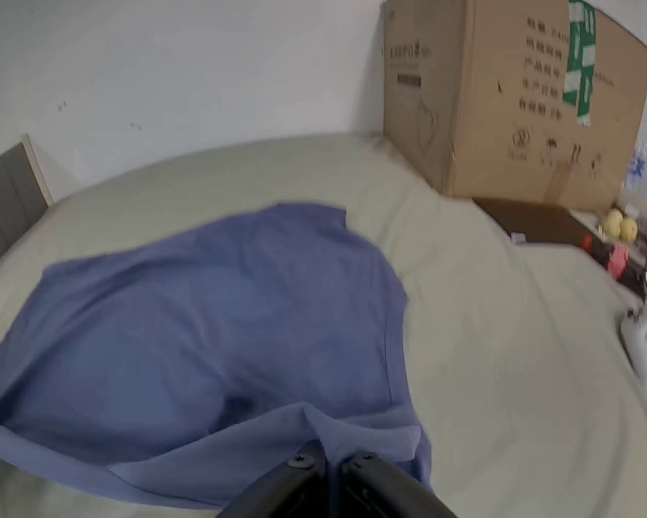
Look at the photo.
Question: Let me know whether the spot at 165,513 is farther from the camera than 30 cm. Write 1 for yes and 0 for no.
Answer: 0

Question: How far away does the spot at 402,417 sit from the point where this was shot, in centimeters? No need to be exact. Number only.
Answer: 21

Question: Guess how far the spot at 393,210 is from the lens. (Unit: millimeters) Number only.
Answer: 495

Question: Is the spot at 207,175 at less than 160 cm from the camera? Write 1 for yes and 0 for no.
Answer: 1

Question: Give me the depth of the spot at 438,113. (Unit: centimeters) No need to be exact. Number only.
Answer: 53

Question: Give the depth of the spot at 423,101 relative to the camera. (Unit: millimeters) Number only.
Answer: 612

